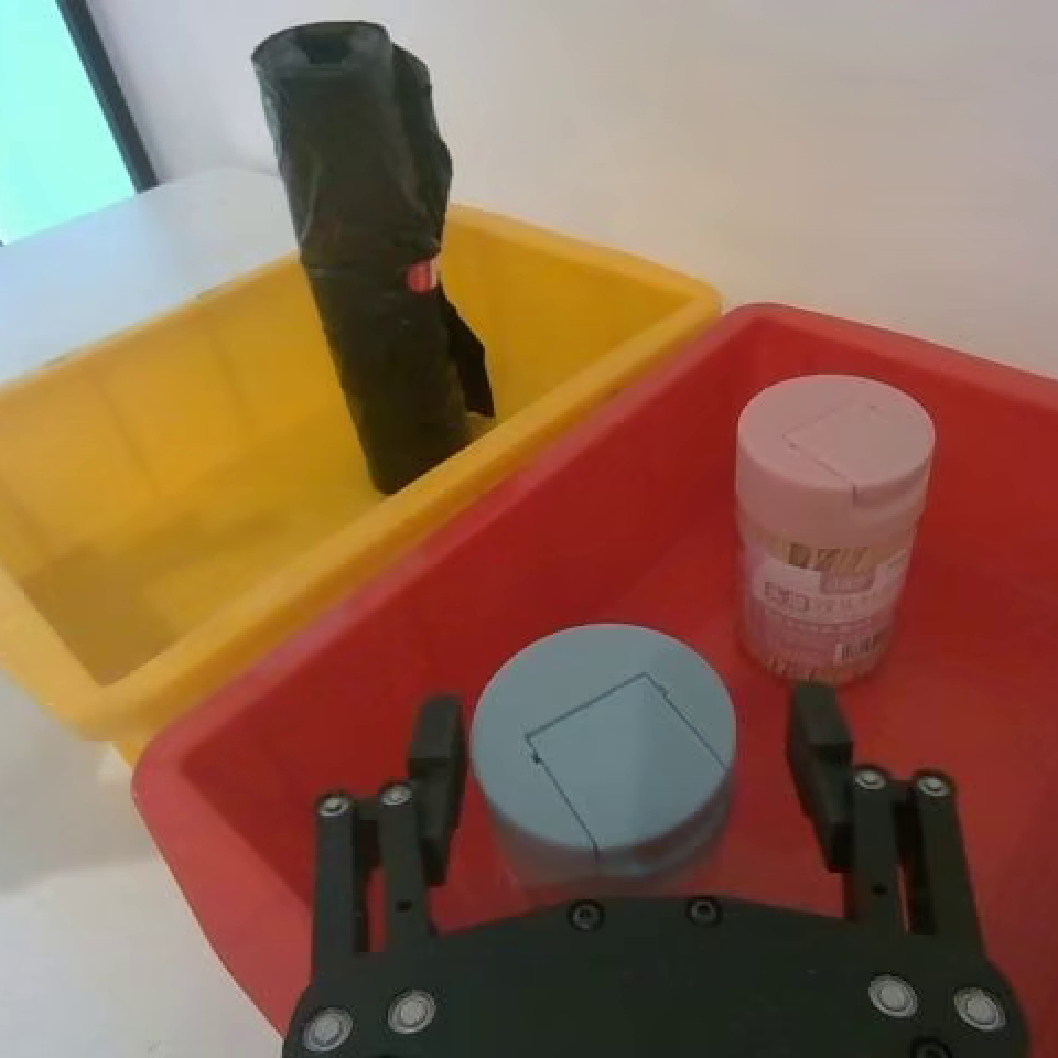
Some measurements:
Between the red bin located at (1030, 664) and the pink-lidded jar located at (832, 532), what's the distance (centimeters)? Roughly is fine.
The actual distance between the red bin located at (1030, 664) and the pink-lidded jar located at (832, 532) is close to 9 centimeters.
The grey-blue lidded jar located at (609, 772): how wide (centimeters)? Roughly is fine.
Width-wise, the grey-blue lidded jar located at (609, 772) comes in at 5 centimeters.
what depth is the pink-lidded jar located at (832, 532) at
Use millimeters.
Looking through the camera, the pink-lidded jar located at (832, 532) is about 213 millimeters away.
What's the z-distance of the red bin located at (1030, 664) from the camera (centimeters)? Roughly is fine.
The distance between the lens and the red bin located at (1030, 664) is 26 centimeters.
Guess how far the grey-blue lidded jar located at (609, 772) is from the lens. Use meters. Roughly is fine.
The grey-blue lidded jar located at (609, 772) lies at roughly 0.15 meters from the camera.
